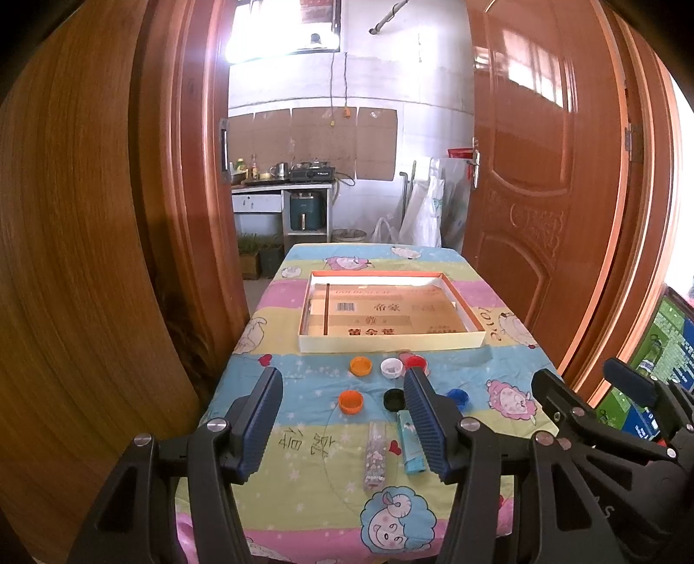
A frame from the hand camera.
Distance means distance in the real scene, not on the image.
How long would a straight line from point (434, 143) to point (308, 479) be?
8.1 feet.
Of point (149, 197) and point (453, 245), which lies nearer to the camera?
Point (149, 197).
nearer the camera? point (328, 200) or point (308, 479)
Point (308, 479).
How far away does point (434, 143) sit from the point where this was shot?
6.4 feet.
